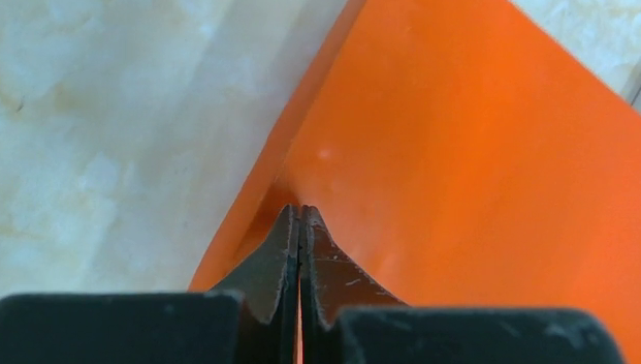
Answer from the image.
<question>Which one's further back, the spot at pixel (490, 204) or the spot at pixel (616, 297)?</question>
<answer>the spot at pixel (616, 297)</answer>
<question>If you stretched a string from the spot at pixel (459, 224) straight to the spot at pixel (172, 74), how long would it be? Round it.</question>
<answer>~14 centimeters</answer>
<question>Judging from the image, how far is the spot at pixel (490, 204) from the spot at pixel (616, 297)? Round it.</question>
<answer>My estimate is 10 centimeters.</answer>
<question>What's the distance from my viewpoint to the spot at pixel (172, 74)? Round it.</question>
<answer>It's 19 centimeters away.</answer>
